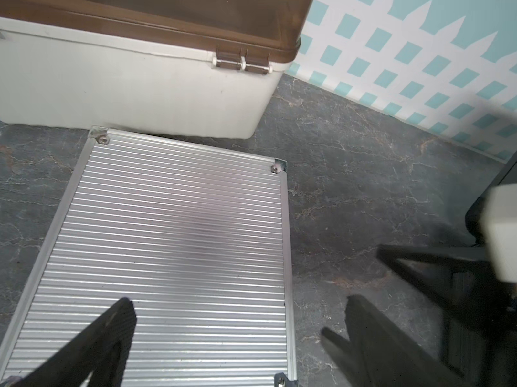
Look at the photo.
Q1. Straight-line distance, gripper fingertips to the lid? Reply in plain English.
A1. Distance from the fingertips to the lid: 193 millimeters.

